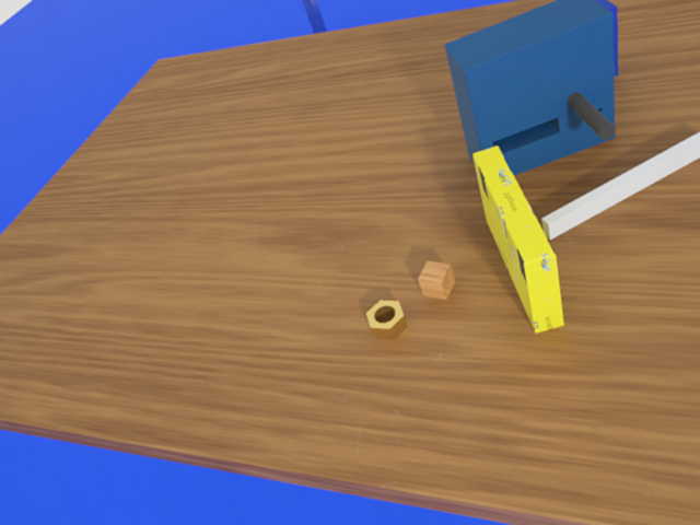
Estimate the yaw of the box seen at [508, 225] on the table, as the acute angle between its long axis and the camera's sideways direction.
83°
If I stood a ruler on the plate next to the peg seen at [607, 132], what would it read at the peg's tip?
67mm
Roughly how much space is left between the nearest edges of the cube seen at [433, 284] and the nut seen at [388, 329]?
26mm
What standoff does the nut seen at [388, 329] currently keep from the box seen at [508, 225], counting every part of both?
104mm
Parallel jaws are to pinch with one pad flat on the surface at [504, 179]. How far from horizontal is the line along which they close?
90°
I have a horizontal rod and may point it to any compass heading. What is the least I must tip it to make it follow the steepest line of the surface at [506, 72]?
90°
